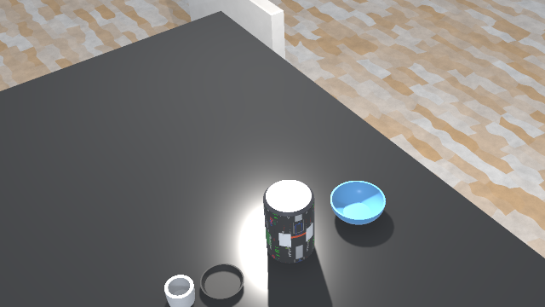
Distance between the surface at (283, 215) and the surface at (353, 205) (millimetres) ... 190 mm
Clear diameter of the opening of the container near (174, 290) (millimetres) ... 32 mm
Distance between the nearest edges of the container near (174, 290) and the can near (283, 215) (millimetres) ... 128 mm
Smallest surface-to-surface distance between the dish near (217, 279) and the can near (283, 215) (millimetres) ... 54 mm
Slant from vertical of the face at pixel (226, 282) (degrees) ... 90°
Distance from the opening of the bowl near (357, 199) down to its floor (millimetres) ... 29 mm
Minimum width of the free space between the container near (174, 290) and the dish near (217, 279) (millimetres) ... 10 mm
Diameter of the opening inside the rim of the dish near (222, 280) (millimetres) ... 60 mm
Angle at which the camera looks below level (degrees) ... 41°
